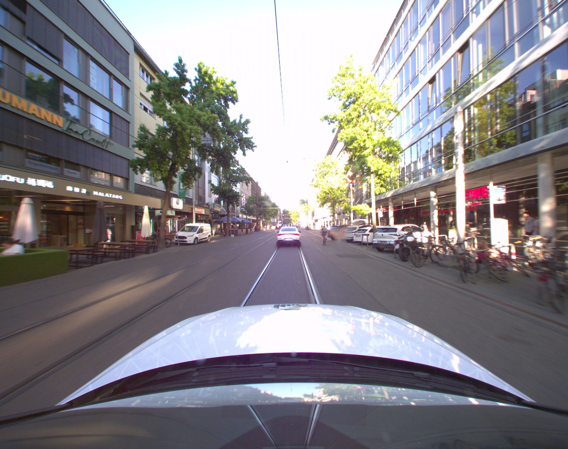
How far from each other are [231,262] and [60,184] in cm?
904

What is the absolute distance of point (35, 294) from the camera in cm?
507

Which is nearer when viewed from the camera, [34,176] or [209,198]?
[34,176]

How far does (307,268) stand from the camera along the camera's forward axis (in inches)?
296

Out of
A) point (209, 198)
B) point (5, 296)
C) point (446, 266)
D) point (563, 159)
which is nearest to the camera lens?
point (5, 296)

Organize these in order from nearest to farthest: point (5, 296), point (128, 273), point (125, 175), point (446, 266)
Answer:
point (5, 296)
point (128, 273)
point (446, 266)
point (125, 175)

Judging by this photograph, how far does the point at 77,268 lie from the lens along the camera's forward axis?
8.38 m

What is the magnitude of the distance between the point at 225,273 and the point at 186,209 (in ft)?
58.5

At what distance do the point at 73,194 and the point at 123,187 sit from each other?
6.83 m

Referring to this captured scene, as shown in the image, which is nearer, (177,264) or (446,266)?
(446,266)

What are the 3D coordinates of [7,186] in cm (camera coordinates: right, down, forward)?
(-1085, -140, 823)

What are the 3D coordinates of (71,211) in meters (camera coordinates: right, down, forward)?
(-14.84, -0.83, 14.56)

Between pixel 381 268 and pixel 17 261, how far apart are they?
1139 centimetres

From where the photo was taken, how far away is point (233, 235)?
30.3 meters

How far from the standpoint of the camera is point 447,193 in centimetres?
1748

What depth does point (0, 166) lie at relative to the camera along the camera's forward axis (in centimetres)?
805

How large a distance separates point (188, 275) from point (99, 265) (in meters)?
5.37

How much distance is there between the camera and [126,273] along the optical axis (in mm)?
7274

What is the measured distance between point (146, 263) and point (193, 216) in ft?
56.2

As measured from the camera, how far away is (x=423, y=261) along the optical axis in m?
8.96

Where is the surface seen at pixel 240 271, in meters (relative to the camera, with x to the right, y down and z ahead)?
(-1.61, 1.61, 7.21)

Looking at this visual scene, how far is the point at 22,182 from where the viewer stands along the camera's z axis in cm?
859

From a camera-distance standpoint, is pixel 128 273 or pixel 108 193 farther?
pixel 108 193
